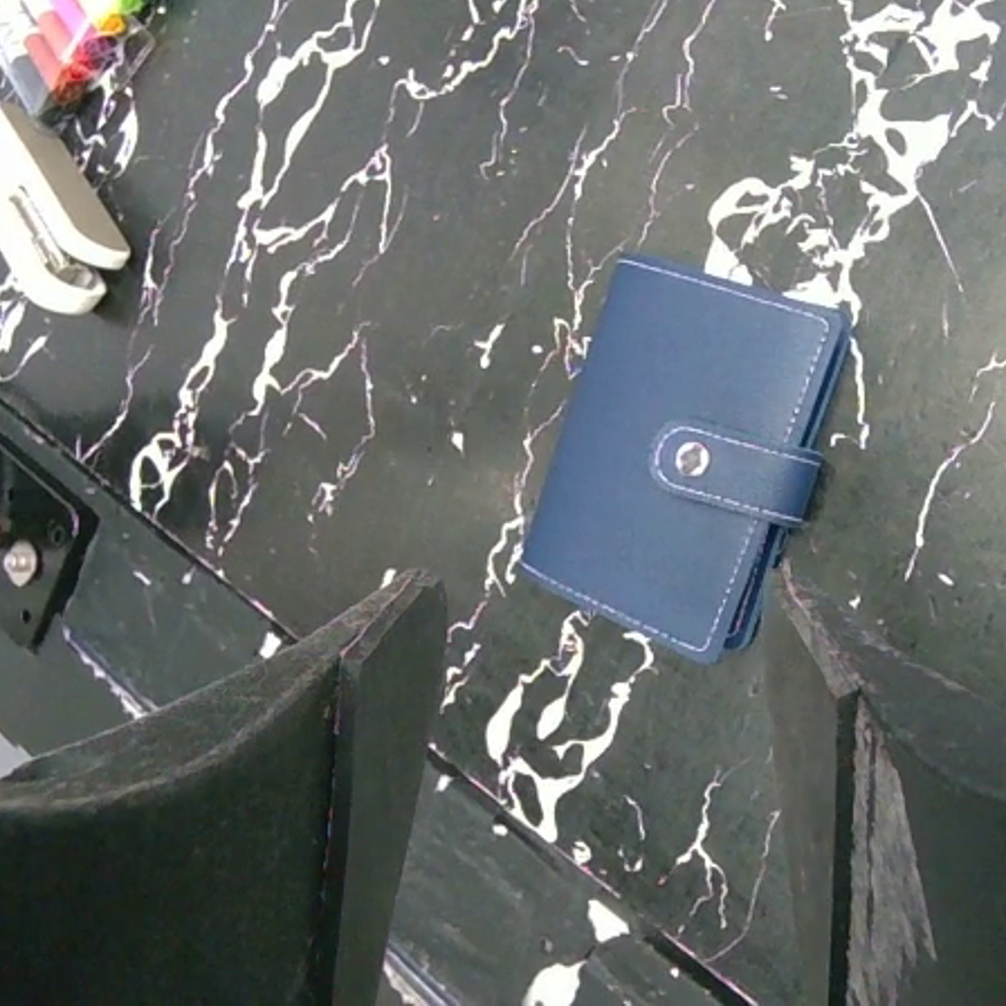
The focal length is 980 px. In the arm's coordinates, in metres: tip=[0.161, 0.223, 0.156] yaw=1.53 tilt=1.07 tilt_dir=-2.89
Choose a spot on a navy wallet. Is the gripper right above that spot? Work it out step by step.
Navy wallet: at (683, 472)
Going straight down, the gripper lands at: (847, 594)
Offset right in the image ≈ -0.038 m
Offset up in the image ≈ 0.033 m
Image right, in the arm's axes = (cos(yaw), sin(yaw)) = (cos(1.53), sin(1.53)) = (0.041, 0.999)
Image up, in the arm's axes = (-sin(yaw), cos(yaw)) = (-0.999, 0.041)
Move = offset right * image right + offset up * image up = -0.038 * (0.041, 0.999) + 0.033 * (-0.999, 0.041) = (-0.035, -0.037) m
New position = tip + move = (0.161, 0.223) + (-0.035, -0.037) = (0.126, 0.186) m
Length of the move = sqrt((-0.035)^2 + (-0.037)^2) = 0.051 m
Lined up (within 0.02 m)? 0.051 >= 0.02, so no
